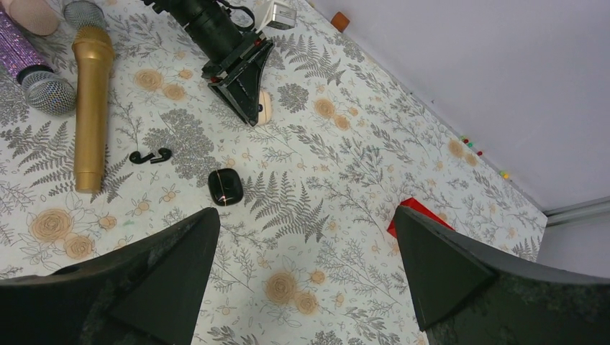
Depth-wise, along the approach, the floral cloth at (354, 151) lies in front of the fingers by 30.5 centimetres.
The horizontal offset in the image from the tool tip to the floral cloth at (354, 151) is 8.3 centimetres right.
